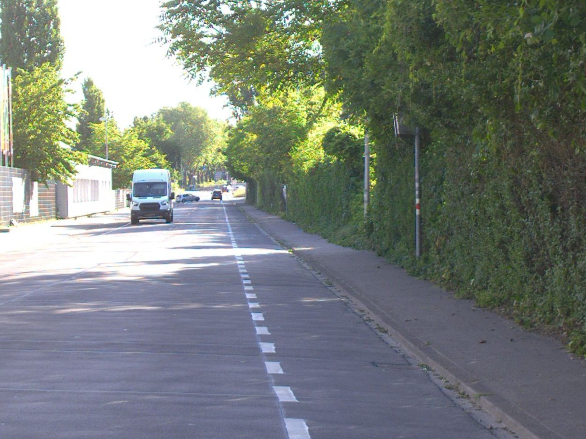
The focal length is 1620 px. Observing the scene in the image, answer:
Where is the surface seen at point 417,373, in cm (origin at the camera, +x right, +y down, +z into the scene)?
(105, 129, 1372)

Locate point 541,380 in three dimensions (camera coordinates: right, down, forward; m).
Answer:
(1.91, 1.24, 12.57)

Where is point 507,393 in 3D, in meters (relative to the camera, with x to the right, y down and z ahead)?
(1.58, 1.27, 12.00)

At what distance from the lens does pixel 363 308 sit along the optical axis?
2040 centimetres

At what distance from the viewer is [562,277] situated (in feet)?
58.7

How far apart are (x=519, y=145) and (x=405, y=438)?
1029cm

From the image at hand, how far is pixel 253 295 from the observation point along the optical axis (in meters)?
21.6

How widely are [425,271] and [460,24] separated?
34.9ft

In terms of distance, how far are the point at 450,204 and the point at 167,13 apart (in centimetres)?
881

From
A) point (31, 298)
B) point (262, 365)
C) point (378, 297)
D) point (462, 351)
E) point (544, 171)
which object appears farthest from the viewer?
point (378, 297)

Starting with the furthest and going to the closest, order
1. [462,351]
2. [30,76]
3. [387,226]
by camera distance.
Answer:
[30,76] → [387,226] → [462,351]

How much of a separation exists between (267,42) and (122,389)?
2231 cm

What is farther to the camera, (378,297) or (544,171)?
(378,297)

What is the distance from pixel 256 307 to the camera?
1980 centimetres

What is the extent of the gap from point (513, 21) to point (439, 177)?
14.9 metres

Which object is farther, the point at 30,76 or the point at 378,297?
the point at 30,76

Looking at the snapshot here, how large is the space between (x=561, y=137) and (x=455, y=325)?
90.7 inches

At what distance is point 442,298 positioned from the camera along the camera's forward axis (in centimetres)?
2113

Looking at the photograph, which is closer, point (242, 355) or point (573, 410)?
point (573, 410)

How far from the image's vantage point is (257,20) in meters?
32.4

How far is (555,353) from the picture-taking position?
14474 mm

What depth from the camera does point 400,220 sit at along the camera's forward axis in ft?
119

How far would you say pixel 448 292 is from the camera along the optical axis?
21661 millimetres
